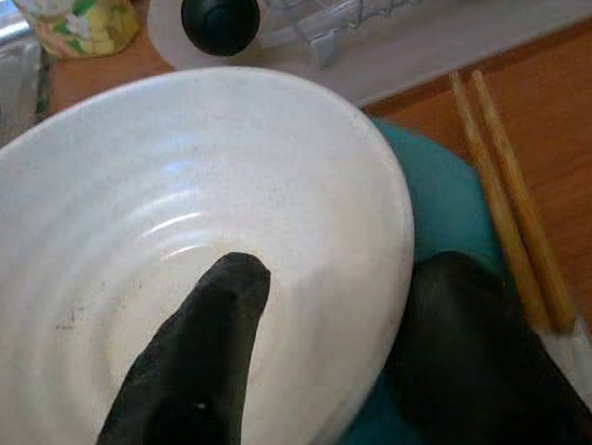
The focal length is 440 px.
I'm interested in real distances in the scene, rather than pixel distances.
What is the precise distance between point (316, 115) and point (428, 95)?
12.2 centimetres

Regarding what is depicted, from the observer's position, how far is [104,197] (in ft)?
0.572

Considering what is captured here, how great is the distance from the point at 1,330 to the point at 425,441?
144 mm

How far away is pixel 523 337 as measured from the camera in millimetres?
66

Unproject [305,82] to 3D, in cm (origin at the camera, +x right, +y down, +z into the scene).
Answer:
(0.3, -4.6, 14.1)

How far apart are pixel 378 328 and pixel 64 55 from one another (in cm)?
39.0

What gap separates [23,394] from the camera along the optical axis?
0.137m

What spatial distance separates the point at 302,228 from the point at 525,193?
74mm

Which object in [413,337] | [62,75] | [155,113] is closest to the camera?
[413,337]

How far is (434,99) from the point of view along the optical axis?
0.763 ft

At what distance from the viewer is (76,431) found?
0.134 meters

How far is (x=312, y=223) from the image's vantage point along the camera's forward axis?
0.144 meters

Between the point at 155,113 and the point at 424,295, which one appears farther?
the point at 155,113

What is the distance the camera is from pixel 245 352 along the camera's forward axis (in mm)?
73

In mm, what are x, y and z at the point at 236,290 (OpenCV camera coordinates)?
(-11, 13, 81)

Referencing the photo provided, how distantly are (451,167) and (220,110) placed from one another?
0.090m

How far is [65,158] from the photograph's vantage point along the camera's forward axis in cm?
16.7

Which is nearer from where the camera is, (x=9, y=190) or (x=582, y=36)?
(x=9, y=190)

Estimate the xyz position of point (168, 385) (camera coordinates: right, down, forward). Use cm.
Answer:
(-1.8, 2.3, 6.0)

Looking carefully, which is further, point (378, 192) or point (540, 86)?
point (540, 86)

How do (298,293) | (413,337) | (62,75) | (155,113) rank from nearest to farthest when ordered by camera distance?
1. (413,337)
2. (298,293)
3. (155,113)
4. (62,75)

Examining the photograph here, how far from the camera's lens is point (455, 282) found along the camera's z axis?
0.076 m

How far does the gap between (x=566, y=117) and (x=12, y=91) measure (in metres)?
0.387
